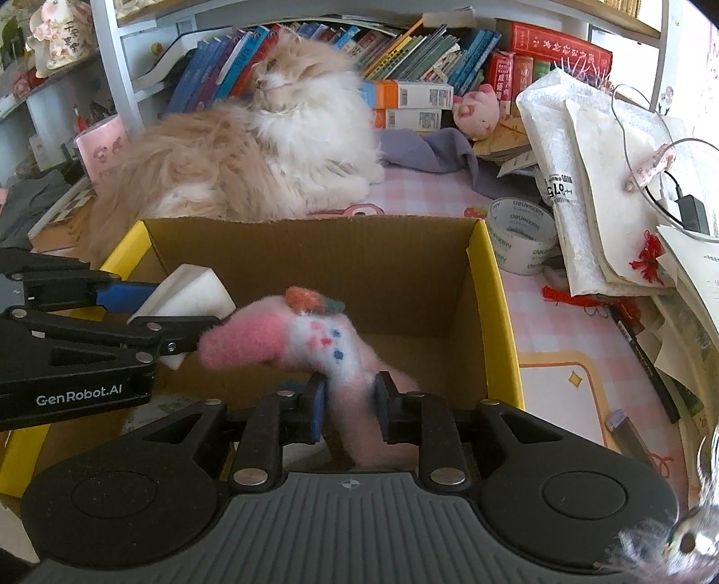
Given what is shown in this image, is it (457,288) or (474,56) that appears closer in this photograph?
(457,288)

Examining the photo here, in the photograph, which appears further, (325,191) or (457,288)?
(325,191)

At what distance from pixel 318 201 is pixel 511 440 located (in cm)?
35.9

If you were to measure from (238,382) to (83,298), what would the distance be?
5.43 inches

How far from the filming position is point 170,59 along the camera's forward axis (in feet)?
1.347

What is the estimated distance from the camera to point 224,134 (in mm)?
315

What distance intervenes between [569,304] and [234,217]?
13.88 inches

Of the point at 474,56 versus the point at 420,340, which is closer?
the point at 420,340

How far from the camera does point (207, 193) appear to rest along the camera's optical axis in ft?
1.042

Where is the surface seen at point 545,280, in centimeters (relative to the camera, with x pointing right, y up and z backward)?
(20.4, 1.9, -30.3)

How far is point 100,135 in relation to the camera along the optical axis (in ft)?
1.092

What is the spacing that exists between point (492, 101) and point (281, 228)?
16.88 inches

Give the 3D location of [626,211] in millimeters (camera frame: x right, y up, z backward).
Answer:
(299, 95, -259)

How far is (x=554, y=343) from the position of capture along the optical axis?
255 mm

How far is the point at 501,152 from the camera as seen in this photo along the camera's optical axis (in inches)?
15.75

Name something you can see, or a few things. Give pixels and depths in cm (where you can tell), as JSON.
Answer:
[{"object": "open cardboard box", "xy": [315, 270], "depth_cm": 22.3}, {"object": "tape roll", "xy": [521, 238]}, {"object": "white foam block", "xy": [189, 292], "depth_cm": 14.9}, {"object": "long-haired cream cat", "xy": [252, 157], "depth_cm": 32.3}]

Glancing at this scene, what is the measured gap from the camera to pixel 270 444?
6.7cm

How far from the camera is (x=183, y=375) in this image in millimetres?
252
